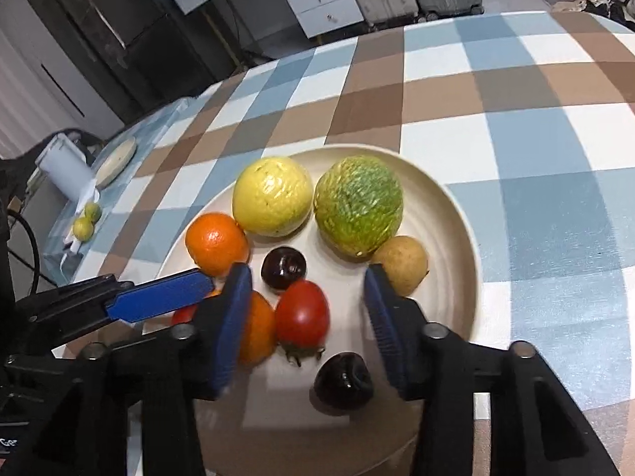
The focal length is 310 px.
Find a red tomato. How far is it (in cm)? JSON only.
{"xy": [301, 315], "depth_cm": 12.6}
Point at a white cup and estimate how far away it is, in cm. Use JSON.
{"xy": [67, 169], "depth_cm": 84.9}
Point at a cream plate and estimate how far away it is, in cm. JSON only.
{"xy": [449, 202], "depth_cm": 13.2}
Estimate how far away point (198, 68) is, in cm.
190.1
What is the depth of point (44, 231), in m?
0.903
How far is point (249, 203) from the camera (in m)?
0.175
